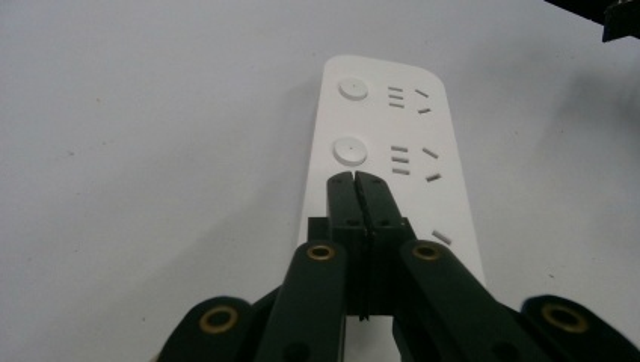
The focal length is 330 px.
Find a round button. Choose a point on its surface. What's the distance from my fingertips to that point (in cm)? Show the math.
Where the fingertips would meet: at (348, 202), depth ≈ 11.4 cm
Round button: at (349, 150), depth ≈ 13.8 cm
Ahead = object depth - fingertip depth = 13.8 - 11.4 = 2.4 cm
Right of the fingertips ≈ 0.3 cm
Down from the fingertips ≈ -2.1 cm
Distance = sqrt(ahead^2 + right^2 + down^2) = sqrt(2.4^2 + 0.3^2 + (-2.1)^2) = 3.2 cm
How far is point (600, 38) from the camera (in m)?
0.302
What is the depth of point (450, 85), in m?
0.230
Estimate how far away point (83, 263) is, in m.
0.129
